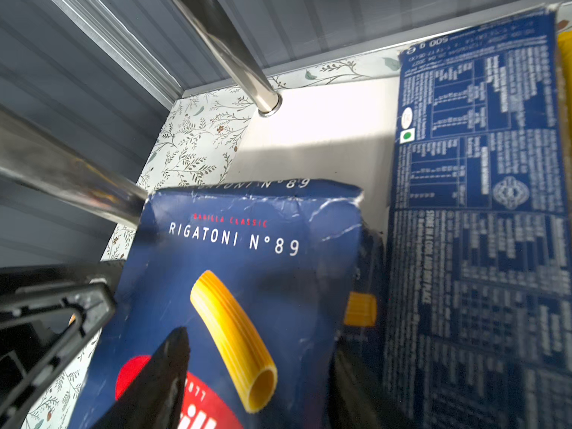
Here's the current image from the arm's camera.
left/right distance from the fingertips to the Barilla box at pixel (241, 263)

0.7 centimetres to the left

How far is the Barilla box at pixel (241, 263) beyond where the jaws currently end, along the gripper axis?
a) 1.3 centimetres
b) 0.7 centimetres
c) 2.5 centimetres

c

